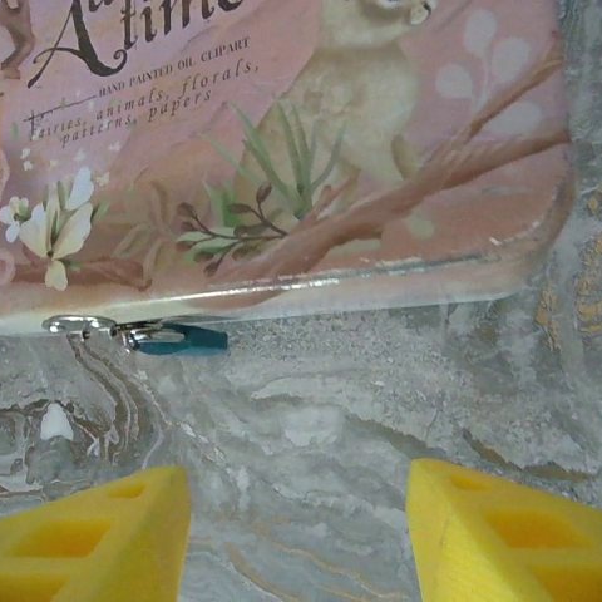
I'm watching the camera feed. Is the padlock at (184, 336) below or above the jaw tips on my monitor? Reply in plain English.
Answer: In the photo, the padlock at (184, 336) is above the jaw tips.
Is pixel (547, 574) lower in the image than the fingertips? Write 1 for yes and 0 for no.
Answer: 1.
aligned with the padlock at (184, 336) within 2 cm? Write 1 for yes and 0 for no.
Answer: 0
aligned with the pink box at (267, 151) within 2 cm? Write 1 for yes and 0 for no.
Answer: 0
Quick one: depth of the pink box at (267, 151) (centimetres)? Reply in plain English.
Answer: By my estimate, the pink box at (267, 151) is 10.7 cm from the camera.
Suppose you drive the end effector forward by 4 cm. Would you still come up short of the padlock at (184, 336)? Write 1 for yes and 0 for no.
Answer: 1
